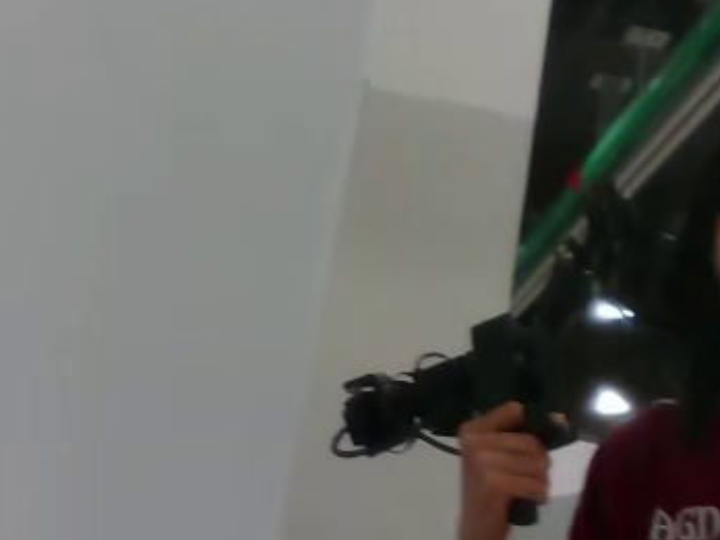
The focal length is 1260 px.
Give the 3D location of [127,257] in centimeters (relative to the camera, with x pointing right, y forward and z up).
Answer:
(-15.7, 84.4, 0.8)

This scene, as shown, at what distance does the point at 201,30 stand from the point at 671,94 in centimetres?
401.5

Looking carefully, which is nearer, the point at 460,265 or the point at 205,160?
the point at 205,160

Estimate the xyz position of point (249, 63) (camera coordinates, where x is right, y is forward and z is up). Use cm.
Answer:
(-8.0, 91.1, 15.0)

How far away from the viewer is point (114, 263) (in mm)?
840

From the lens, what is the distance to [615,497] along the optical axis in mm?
1168

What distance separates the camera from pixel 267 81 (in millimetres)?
910

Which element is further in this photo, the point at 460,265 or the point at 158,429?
the point at 460,265

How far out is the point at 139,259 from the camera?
845 mm

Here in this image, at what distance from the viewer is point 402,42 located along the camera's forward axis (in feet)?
7.21

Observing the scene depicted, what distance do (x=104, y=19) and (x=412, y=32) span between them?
136.4cm

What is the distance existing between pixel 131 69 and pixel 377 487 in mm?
1152

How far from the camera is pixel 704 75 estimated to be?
4.37 metres

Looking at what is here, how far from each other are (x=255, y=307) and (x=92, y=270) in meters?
0.11

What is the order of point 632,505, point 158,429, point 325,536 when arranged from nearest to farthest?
point 158,429, point 632,505, point 325,536

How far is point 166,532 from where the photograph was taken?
798 millimetres

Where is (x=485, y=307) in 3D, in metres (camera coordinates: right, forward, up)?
(0.202, 2.053, -0.061)

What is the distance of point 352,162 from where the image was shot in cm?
209.7

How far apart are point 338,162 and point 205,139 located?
0.10m

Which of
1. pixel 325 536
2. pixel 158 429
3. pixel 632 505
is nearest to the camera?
pixel 158 429

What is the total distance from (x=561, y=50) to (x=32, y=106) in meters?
5.68

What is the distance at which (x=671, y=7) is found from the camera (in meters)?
5.73

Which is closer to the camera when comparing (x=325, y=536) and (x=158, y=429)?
(x=158, y=429)
